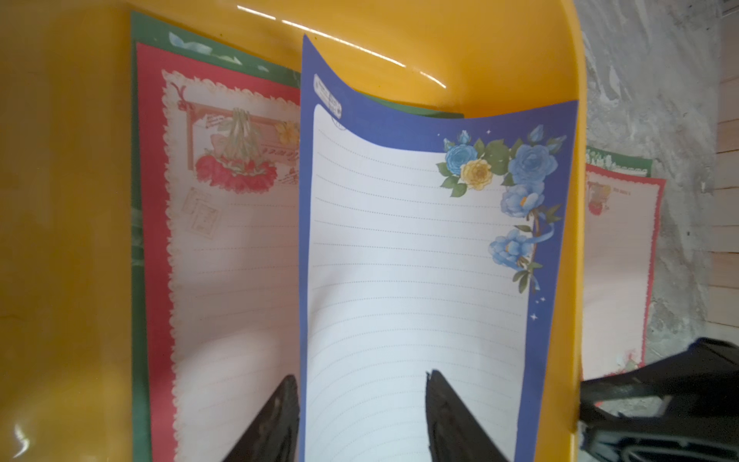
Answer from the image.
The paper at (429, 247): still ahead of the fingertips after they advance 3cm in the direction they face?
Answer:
yes
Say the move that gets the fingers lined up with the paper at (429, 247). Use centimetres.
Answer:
To face the paper at (429, 247) head-on, the hand should translate 3.9cm to the right and 1.5cm up.
